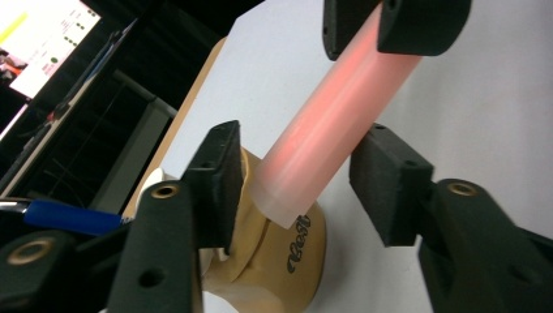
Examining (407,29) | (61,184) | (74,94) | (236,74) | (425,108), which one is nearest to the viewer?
(407,29)

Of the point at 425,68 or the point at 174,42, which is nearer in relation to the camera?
the point at 425,68

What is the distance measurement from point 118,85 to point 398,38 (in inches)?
86.89

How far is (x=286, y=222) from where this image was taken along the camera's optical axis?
93 mm

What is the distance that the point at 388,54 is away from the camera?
8.1 centimetres

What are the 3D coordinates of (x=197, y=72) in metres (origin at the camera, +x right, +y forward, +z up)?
(-0.675, 2.463, 0.730)

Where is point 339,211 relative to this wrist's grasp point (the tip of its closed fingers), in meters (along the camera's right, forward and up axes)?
(0.031, 0.072, -0.030)

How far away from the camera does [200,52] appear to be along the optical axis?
8.133 ft

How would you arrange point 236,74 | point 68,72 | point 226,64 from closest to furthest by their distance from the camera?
1. point 236,74
2. point 226,64
3. point 68,72

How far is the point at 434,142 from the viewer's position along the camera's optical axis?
16.6 cm

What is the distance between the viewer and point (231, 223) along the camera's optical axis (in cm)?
9.1

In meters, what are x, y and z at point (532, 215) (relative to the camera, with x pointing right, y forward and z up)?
(0.111, 0.121, -0.026)

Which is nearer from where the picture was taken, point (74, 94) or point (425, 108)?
point (425, 108)

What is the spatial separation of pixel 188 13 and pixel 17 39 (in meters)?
0.799

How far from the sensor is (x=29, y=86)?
1.333 meters

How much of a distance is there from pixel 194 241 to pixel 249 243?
0.072 metres

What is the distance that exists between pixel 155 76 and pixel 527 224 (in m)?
2.418

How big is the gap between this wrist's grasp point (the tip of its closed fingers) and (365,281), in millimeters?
81

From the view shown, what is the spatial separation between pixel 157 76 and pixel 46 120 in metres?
0.986

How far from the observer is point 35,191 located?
152.4cm

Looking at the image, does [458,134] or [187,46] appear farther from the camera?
[187,46]

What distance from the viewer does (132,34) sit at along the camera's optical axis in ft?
3.791

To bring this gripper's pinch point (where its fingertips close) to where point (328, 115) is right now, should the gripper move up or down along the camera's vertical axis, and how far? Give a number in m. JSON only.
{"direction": "up", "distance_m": 0.019}

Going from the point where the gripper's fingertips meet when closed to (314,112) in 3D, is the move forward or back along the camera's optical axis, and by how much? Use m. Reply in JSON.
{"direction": "back", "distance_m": 0.024}

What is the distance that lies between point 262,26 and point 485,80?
345 millimetres

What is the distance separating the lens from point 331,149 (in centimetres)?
8.8

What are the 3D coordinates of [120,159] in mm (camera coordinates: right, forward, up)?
(-912, 1664, -22)
